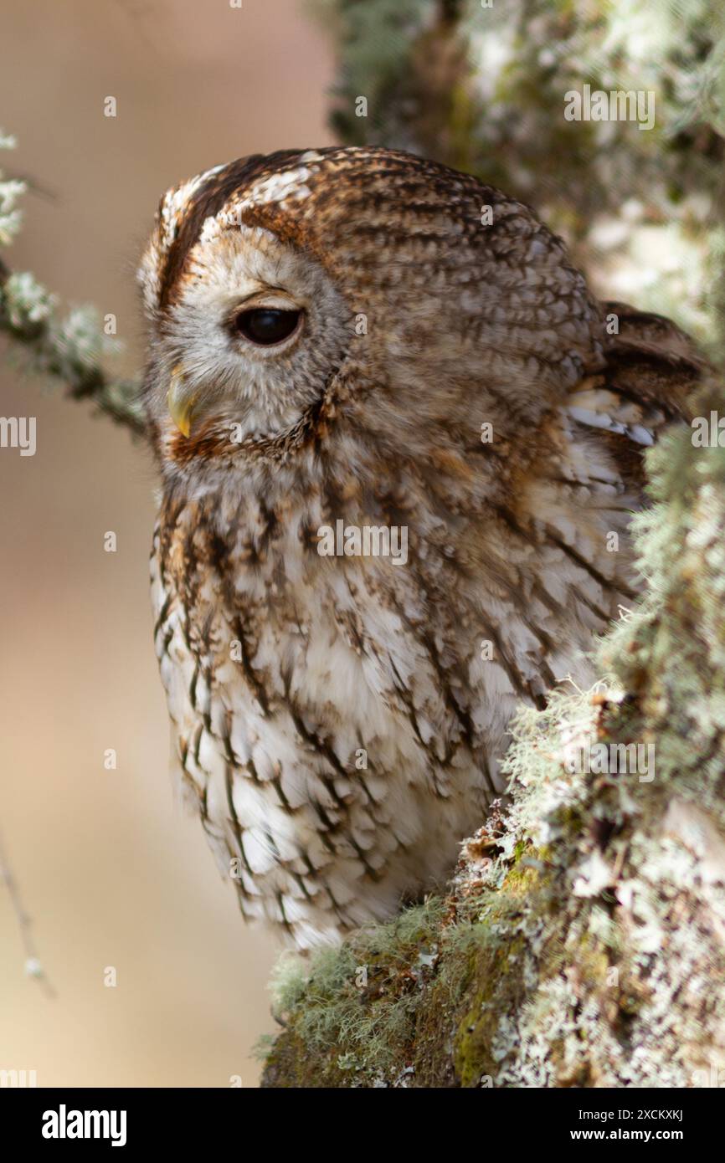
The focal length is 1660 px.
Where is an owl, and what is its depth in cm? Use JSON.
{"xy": [377, 509], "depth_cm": 46.3}
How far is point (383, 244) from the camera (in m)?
0.452
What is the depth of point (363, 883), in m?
0.488
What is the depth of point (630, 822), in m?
0.352
